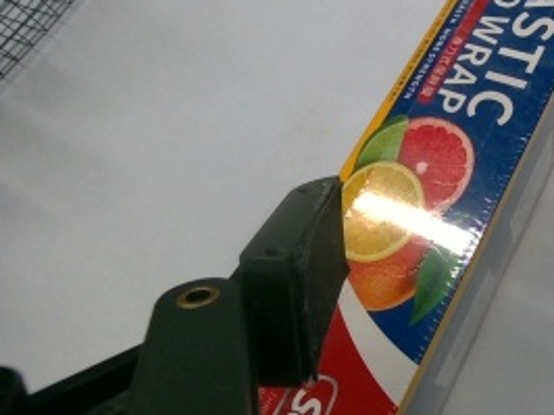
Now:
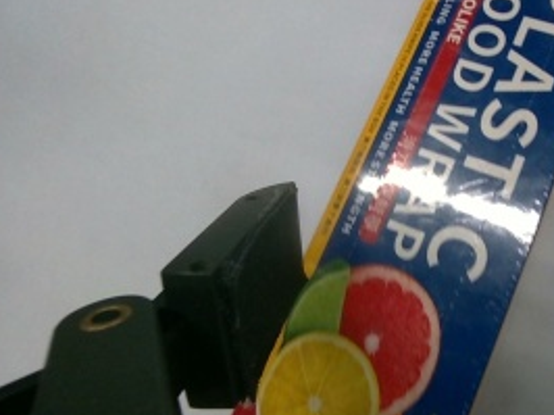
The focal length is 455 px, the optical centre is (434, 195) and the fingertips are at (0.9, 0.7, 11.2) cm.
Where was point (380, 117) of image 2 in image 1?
[437, 27]
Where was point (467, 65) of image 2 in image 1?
out of view
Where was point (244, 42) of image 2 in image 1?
[330, 20]
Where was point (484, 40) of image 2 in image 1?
out of view
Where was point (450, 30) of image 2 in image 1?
out of view
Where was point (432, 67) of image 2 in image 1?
out of view
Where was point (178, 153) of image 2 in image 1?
[269, 98]
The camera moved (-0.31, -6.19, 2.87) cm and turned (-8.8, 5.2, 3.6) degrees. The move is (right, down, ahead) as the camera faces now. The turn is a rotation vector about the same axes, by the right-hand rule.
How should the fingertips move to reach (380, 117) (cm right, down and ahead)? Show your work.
In image 1: (437, 27)
Lens distortion: small
Corrected for the turn = (437, 27) rotated by (8.8, -5.2, -3.6) degrees = (381, -57)
Disparity in y = -57 - 117 = -174 px
Pixels from centre = -57 - 195 = -252 px
Depth = (focal length * move down - pixels from centre * move ahead) / disparity = (455 * (-6.19) - (-252) * 2.87) / (-174) = (-2816.45 - (-723.24)) / (-174) = -2093.21 / (-174) = 12.0 cm
Right of the camera = (x - centre x) * depth / focal length = (380 - 434) * 12.0 / 455 = -1.4 cm
Down from the camera = (y - centre y) * depth / focal length = (117 - 195) * 12.0 / 455 = -2.1 cm
From the fingertips = (right, down, depth) - fingertips = (-1.4, -2.1, 12.0) - (0.9, 0.7, 11.2) = (-2.3, -2.8, 0.8) cm
Would closing now pinch that exact spot? no
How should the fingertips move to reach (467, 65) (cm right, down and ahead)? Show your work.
In image 1: out of view, so can't triangulate
Depth: about 11.8 cm
Right of the camera = (x - centre x) * depth / focal length = (467 - 434) * 11.8 / 455 = 0.9 cm
Down from the camera = (y - centre y) * depth / focal length = (65 - 195) * 11.8 / 455 = -3.4 cm
From the fingertips = (right, down, depth) - fingertips = (0.9, -3.4, 11.8) - (0.9, 0.7, 11.2) = (0.0, -4.1, 0.6) cm
Would closing now pinch that exact spot? no
